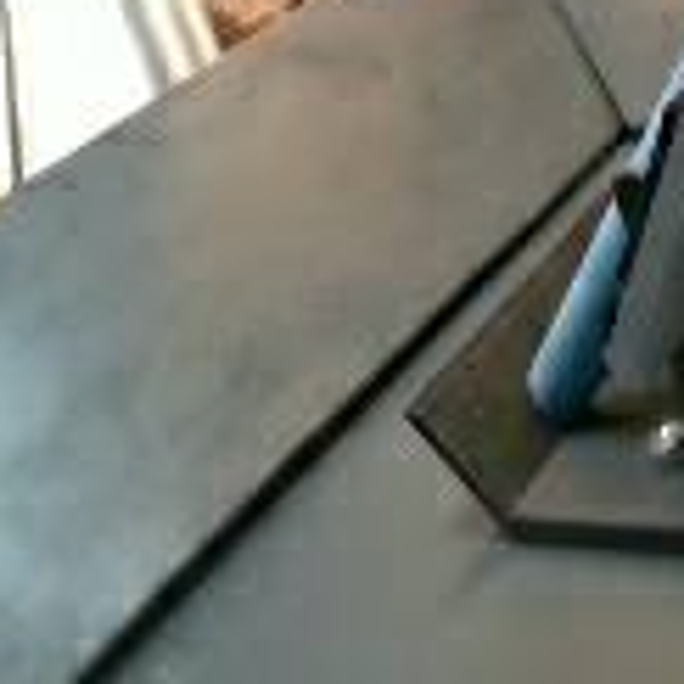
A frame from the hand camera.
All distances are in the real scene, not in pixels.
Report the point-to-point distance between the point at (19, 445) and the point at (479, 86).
32.0 centimeters

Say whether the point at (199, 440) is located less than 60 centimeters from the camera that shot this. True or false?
True

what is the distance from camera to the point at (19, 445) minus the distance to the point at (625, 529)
15.9 centimeters

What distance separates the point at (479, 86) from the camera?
55.0 centimeters

